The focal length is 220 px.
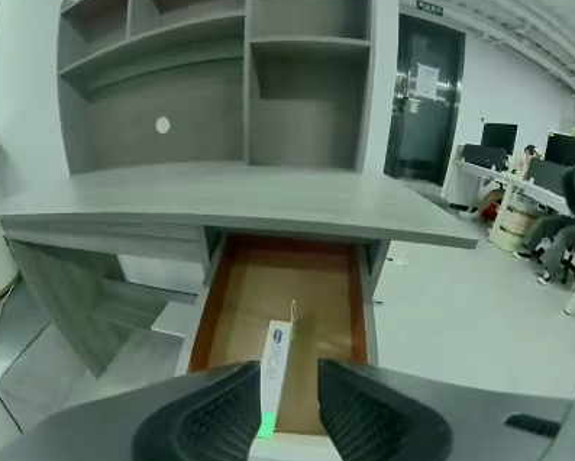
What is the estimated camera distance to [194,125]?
58.0cm

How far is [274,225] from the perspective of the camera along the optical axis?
0.631ft

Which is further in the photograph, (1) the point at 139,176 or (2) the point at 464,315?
(2) the point at 464,315

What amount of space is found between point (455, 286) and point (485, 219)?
248.6 centimetres

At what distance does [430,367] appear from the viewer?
2.590 feet

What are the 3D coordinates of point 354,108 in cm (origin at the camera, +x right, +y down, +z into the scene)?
(17.1, -32.0, 52.8)

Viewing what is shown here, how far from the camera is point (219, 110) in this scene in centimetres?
56.0

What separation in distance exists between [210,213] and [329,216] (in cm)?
10.9

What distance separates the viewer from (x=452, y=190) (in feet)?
10.404

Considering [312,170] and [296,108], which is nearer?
[312,170]

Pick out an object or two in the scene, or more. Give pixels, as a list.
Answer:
- shelf hutch (239, 51)

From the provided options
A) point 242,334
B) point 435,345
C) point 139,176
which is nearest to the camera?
point 242,334

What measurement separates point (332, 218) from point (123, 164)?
75.9 cm

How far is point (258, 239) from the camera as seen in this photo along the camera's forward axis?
342 millimetres

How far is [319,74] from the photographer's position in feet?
1.654

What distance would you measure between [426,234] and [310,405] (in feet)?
0.705

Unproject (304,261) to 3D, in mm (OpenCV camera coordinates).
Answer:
(26, 46, 321)

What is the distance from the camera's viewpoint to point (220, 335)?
0.238 metres
